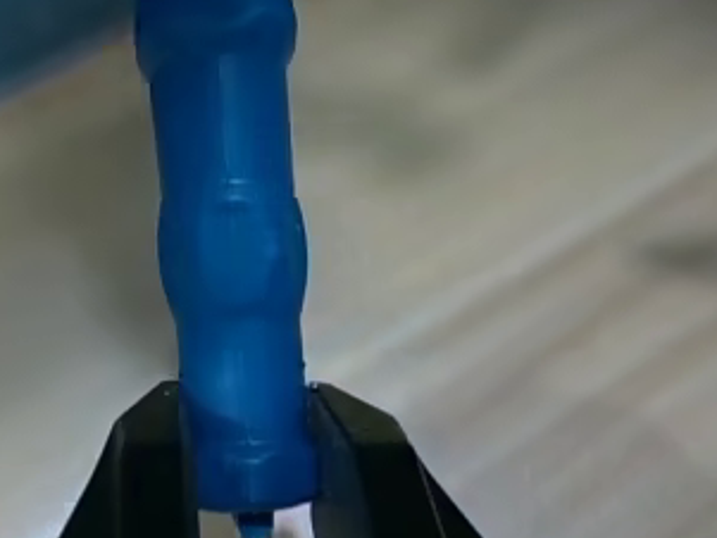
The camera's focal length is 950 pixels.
Operator: Based on this photo, what's the distance between the small blue screwdriver at x=225, y=174 and the spot at x=206, y=279?
Robot: around 14 mm
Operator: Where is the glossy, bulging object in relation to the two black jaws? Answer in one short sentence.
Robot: It is between the two black jaws.
Operator: Please compute the straight-line distance between the spot at x=284, y=320 and the spot at x=234, y=251.
Robot: around 12 mm
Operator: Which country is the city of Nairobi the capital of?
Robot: Kenya
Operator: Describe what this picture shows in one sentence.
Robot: A glossy blue object with a bulging, handle-like shape is held between two black gripper jaws above a blurry, pale surface.
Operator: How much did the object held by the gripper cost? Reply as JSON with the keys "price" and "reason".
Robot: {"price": null, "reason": "The photo can't show what the object cost."}
Operator: Estimate how far from the lens the spot at x=234, y=251 is.
Robot: around 128 mm
Operator: how far away is the small blue screwdriver at x=225, y=174 from the camera in this shot
Robot: around 129 mm
